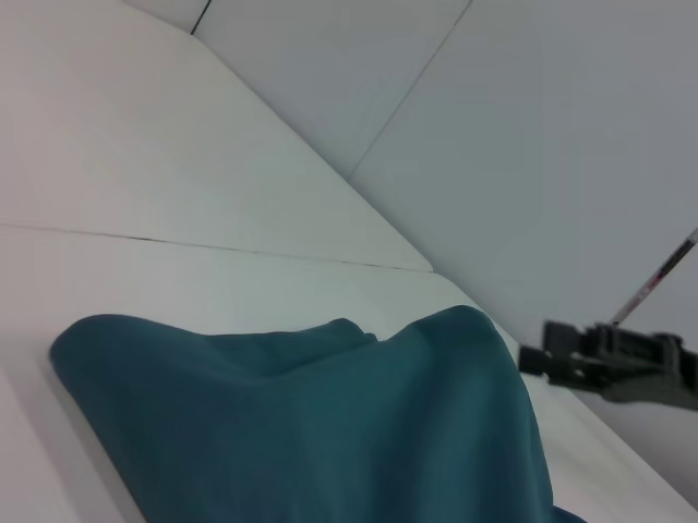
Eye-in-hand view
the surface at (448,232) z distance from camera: 846 mm
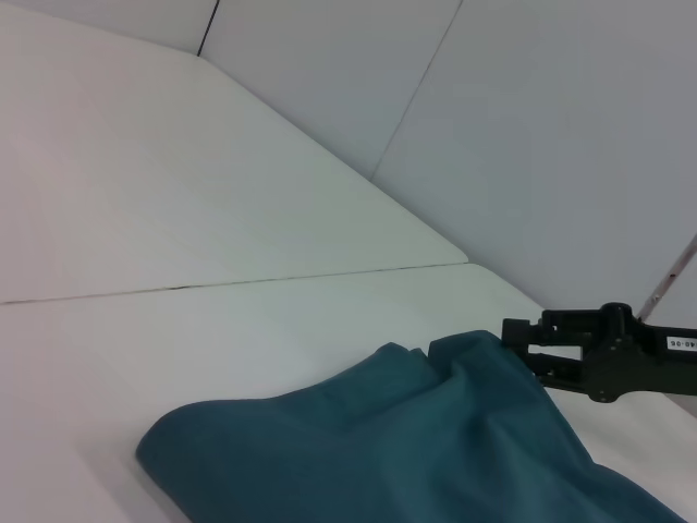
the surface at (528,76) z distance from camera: 793 mm
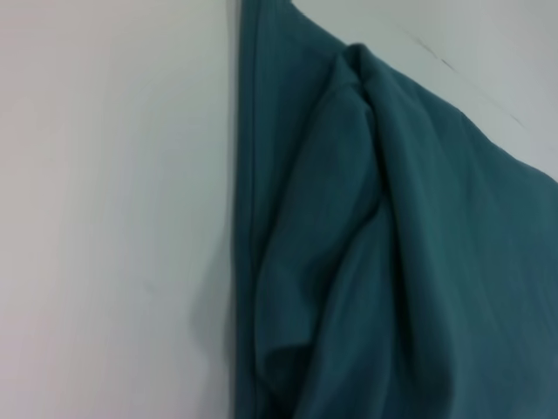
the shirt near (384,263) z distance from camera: 211 mm
